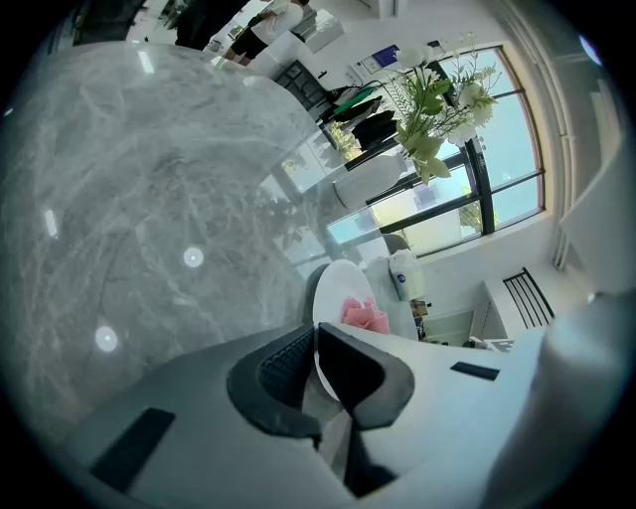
i need the depth for pixel (247, 242)
I need it in inches. A rough figure will do. Number only. -> 4
Given pixel (440, 298) and pixel (422, 328), return the one farther from the camera. -> pixel (422, 328)
distance from camera to pixel (368, 191), in inches? A rough figure will do. Number only. -> 9
Depth to pixel (317, 239), please. I need it in inches. A rough figure will do. Number only. -> 7
Are the camera and pixel (275, 158) separated by more than 9.5 inches? Answer yes or no. -> no
What's the depth of pixel (202, 261) in this frame, in inches? A rough figure will do. Number only. -> 3
